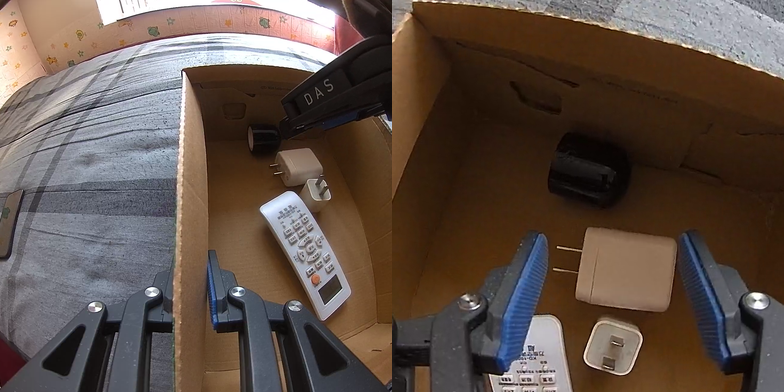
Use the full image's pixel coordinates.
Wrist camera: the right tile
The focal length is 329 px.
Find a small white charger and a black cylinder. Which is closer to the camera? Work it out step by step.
Small white charger: pixel (613, 346), depth ≈ 14.7 cm
Black cylinder: pixel (589, 175), depth ≈ 17.4 cm
Depths: 14.7 < 17.4
Closer to the camera: small white charger
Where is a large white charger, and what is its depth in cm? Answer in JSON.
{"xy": [626, 268], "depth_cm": 16.2}
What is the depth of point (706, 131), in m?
0.148
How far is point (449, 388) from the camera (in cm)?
4.5
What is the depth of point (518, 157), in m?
0.207
